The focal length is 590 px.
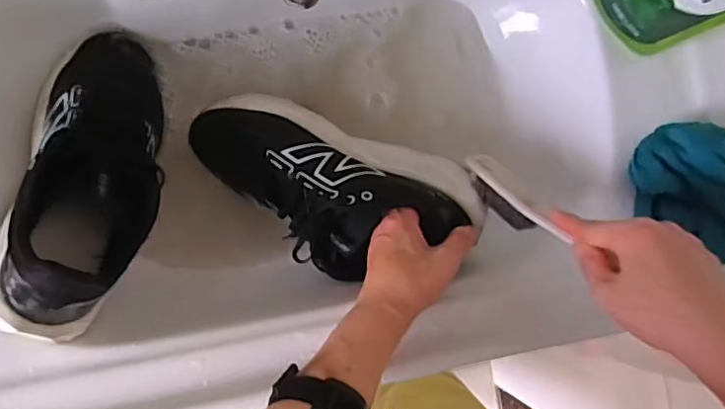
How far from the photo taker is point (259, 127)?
0.538m

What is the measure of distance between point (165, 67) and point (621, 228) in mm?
416

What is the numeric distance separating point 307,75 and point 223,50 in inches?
3.24

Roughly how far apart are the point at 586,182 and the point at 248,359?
13.68 inches

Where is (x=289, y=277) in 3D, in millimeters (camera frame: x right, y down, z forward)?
(-69, 69, 549)

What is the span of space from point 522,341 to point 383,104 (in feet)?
0.845

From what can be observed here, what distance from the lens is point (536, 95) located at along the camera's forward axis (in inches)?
23.15

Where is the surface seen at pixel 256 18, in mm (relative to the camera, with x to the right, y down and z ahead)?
(-101, -177, 556)

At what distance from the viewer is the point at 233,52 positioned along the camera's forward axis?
554 mm

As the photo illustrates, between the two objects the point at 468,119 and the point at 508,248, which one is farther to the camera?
the point at 468,119

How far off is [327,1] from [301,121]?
12.7 cm

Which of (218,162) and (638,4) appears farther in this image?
(218,162)

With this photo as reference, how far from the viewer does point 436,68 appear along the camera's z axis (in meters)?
0.601

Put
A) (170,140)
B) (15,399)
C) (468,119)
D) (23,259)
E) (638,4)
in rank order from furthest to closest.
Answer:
(468,119) > (170,140) > (638,4) > (15,399) > (23,259)

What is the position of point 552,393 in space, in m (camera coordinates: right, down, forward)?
(0.377, 0.375, 1.170)

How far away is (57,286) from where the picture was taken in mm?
387

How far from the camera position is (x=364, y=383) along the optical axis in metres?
0.387

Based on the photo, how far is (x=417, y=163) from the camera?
52.3 cm

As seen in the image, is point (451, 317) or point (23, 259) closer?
point (23, 259)

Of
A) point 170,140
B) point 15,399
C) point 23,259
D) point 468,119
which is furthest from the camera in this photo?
point 468,119

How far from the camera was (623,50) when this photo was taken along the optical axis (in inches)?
21.43

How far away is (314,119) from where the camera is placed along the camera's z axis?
21.10 inches
